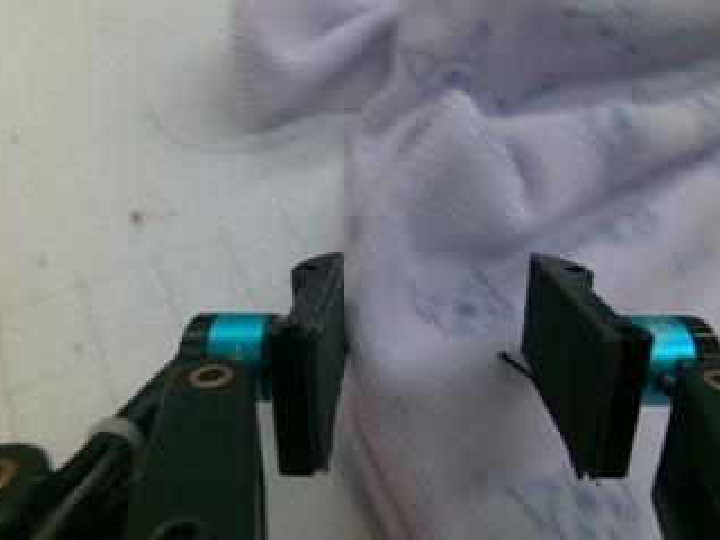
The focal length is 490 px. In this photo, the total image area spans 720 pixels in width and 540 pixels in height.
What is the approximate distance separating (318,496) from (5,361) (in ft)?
0.269

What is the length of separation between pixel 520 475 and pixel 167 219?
12.0cm

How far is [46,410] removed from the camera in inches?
4.55

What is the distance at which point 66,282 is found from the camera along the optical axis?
0.136 meters

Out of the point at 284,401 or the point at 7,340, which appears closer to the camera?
the point at 284,401

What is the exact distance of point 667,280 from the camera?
0.128m

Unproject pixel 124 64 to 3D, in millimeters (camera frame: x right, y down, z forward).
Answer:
(-92, -81, 197)

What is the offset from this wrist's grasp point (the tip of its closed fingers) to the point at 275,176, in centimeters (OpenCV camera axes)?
(-4.5, -3.9, 5.3)

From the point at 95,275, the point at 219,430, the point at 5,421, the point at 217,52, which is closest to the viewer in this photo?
the point at 219,430

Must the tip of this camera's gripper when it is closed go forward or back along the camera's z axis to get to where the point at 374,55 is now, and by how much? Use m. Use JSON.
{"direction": "forward", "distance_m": 0.060}

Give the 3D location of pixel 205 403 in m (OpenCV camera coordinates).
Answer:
(-0.020, 0.017, 0.064)

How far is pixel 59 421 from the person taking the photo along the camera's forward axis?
11.4 centimetres

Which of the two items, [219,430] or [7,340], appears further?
[7,340]

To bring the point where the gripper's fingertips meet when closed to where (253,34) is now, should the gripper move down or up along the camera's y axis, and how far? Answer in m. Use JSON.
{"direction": "up", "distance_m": 0.089}

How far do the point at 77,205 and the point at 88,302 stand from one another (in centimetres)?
3.7

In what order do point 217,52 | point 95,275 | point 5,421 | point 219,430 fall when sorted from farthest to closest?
point 217,52
point 95,275
point 5,421
point 219,430

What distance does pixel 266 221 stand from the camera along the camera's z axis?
15.4cm

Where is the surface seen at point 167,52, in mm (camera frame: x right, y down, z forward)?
(-78, -89, 204)

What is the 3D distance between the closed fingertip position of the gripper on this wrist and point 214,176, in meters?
0.090

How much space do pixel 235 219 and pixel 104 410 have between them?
0.064 meters

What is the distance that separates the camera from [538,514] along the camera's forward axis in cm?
8.5

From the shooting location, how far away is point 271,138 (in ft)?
0.581

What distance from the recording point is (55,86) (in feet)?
0.608

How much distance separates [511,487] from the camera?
0.285ft

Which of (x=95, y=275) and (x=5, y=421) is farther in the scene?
(x=95, y=275)

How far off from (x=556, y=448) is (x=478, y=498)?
19 millimetres

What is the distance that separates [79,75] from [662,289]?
21.3 cm
